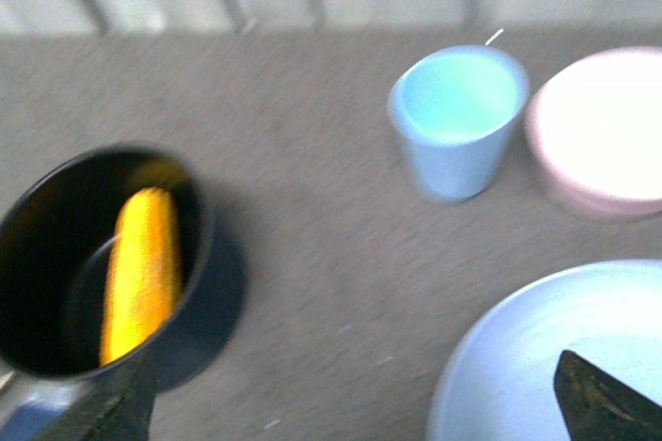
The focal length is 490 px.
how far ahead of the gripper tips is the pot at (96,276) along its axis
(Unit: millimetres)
About 265 mm, forward only.
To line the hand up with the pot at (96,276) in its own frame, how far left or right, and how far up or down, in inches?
Go 7.2 in to the left and 5.9 in down.
